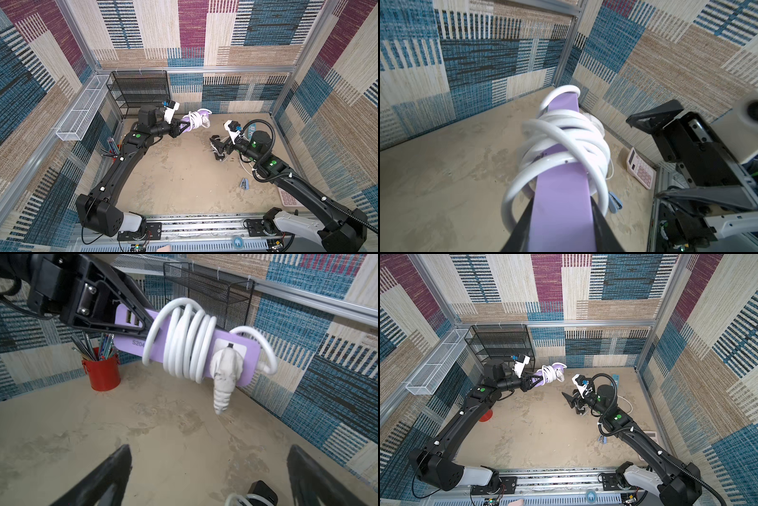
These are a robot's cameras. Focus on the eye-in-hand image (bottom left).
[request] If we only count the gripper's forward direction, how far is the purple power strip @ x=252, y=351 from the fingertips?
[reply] 93mm.
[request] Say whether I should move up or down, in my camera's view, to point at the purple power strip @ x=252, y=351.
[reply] Up.
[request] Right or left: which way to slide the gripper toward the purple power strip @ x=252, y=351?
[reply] Right.
